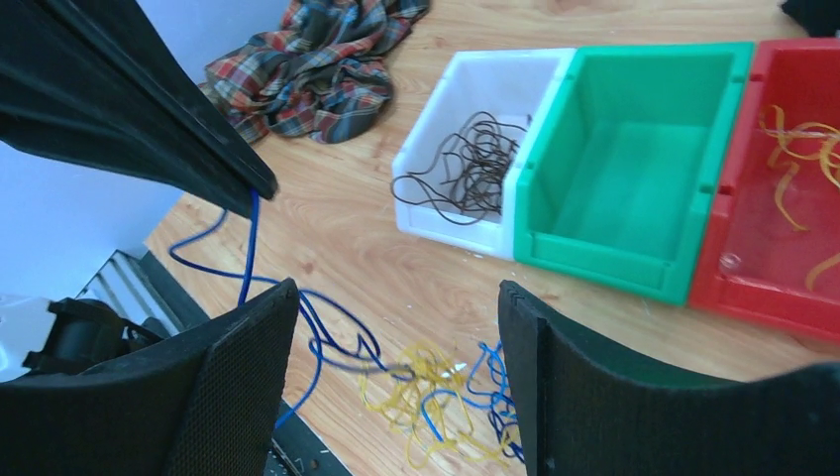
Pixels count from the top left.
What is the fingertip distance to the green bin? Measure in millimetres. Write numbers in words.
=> One hundred ninety-nine millimetres
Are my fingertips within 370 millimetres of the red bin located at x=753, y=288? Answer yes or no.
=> Yes
